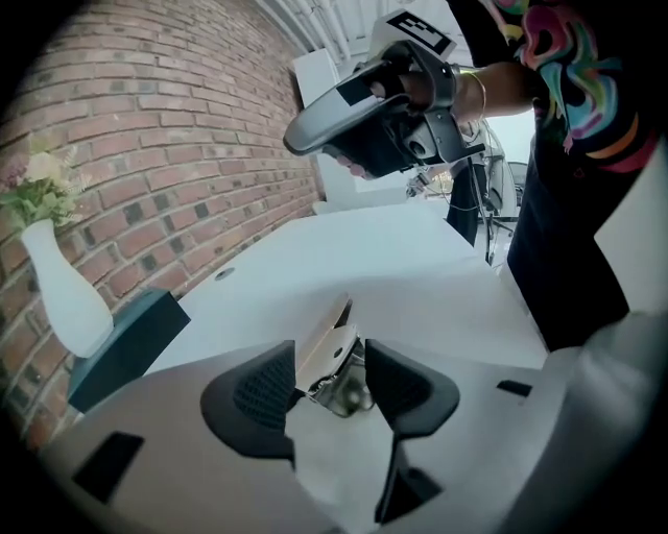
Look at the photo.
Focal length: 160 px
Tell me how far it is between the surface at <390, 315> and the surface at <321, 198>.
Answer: I get 53.8 inches.
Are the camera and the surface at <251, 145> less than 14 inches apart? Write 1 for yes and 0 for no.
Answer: 0
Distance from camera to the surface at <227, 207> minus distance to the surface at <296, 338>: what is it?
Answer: Just about 12.0 inches.
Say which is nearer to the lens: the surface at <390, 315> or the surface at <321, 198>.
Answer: The closer one is the surface at <390, 315>.
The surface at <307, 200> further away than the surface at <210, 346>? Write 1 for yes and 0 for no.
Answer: 1
